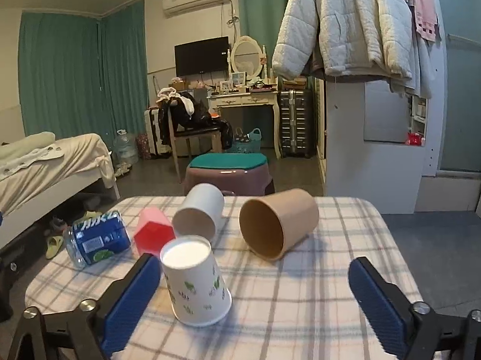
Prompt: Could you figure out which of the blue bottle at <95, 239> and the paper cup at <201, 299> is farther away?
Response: blue bottle

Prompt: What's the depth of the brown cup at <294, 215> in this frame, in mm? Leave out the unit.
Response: 300

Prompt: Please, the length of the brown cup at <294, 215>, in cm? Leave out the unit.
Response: 11.6

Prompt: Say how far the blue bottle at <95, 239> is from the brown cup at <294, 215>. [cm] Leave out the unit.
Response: 30.2

